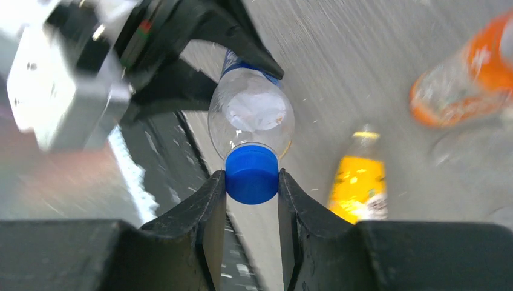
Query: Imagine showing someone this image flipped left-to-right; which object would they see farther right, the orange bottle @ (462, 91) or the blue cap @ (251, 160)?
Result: the blue cap
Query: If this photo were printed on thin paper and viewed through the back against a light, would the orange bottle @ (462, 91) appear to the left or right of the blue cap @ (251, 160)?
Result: left
